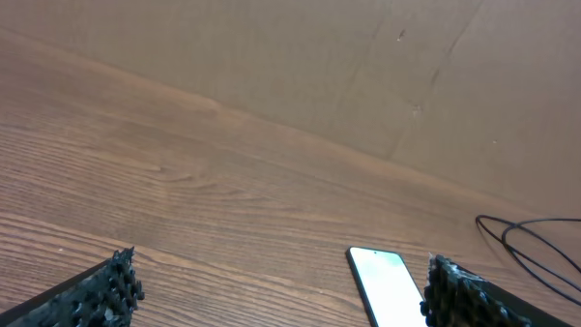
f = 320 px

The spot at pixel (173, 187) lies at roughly 36.3 centimetres from the camera.
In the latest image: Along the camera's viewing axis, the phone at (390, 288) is 34.3 centimetres out.
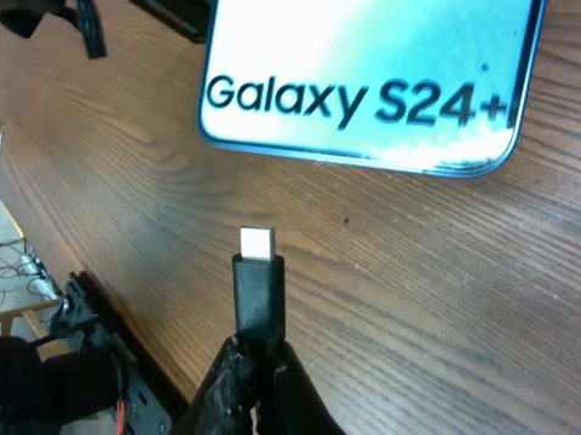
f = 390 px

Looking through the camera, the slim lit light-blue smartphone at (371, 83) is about 8.7 centimetres away.
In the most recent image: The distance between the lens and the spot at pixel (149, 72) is 43.1 centimetres.
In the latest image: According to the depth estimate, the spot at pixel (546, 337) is 21.2 centimetres from the camera.
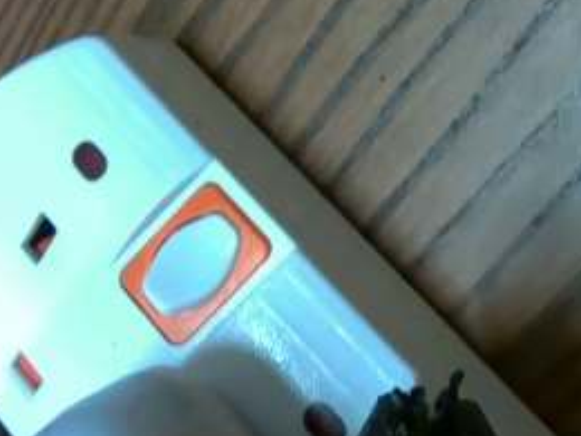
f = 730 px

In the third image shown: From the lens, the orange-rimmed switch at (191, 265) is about 11.4 centimetres away.
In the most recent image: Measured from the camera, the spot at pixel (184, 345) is 11.5 centimetres away.
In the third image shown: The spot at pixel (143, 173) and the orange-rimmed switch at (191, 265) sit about 1.6 centimetres from each other.
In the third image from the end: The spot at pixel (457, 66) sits 59.0 centimetres from the camera.
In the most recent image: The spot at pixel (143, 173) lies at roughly 11.7 centimetres from the camera.
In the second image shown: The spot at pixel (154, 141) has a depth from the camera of 42.0 centimetres.
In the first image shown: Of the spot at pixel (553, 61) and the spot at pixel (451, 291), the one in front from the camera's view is the spot at pixel (451, 291).
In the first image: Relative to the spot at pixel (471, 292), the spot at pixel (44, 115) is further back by 30.5 centimetres.
